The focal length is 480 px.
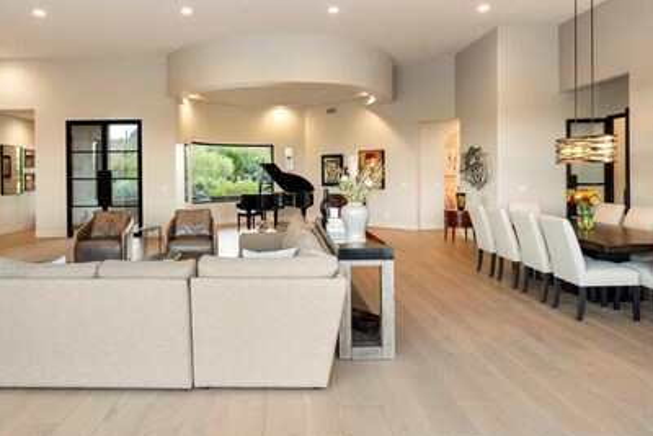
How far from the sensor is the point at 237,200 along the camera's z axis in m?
13.2

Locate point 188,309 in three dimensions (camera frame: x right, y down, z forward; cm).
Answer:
(-88, 57, 302)

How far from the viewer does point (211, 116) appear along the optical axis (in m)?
12.0

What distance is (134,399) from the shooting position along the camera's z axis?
3017 mm

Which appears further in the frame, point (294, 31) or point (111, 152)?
point (111, 152)

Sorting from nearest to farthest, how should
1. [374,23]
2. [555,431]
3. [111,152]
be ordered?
1. [555,431]
2. [374,23]
3. [111,152]

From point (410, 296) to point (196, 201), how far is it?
7461mm

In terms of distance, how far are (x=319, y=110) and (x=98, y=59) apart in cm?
584

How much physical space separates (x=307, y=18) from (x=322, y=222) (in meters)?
4.05

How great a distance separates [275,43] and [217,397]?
6839 millimetres

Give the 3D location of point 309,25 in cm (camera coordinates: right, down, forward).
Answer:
(-31, -328, 797)

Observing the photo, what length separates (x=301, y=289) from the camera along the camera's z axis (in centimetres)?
305

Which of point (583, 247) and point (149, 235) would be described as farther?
point (149, 235)

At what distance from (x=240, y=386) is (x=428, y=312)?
2.56 m

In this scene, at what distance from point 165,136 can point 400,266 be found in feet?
18.9

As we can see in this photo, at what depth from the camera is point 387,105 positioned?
1187cm

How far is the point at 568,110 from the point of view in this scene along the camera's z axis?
8717 mm

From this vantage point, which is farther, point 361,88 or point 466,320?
point 361,88

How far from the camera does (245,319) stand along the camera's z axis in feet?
10.0

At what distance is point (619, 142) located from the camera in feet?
29.9

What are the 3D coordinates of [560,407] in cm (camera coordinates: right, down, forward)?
(138, 112, 317)

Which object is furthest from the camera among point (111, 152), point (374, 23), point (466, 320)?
point (111, 152)

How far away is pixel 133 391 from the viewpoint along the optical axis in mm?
3126
